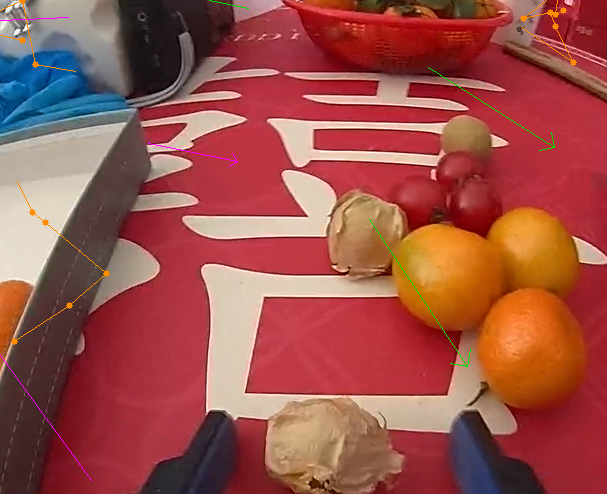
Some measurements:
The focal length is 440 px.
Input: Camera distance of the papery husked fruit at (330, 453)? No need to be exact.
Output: 92 mm
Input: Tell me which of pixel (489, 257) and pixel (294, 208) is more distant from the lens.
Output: Pixel (294, 208)
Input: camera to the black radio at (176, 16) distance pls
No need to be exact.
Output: 247 mm
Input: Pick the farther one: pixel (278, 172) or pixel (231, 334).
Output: Pixel (278, 172)
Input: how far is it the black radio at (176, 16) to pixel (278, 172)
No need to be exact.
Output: 141 mm
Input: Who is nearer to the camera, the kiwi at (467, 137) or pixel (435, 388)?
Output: Pixel (435, 388)
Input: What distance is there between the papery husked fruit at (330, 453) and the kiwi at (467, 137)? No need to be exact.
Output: 157 mm
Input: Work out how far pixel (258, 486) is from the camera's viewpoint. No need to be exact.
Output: 108 mm
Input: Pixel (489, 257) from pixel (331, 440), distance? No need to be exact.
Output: 72 mm
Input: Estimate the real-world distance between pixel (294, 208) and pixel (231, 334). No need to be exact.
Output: 67 mm
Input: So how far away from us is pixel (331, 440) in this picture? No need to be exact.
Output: 94 mm
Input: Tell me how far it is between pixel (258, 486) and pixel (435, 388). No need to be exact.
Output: 62 mm
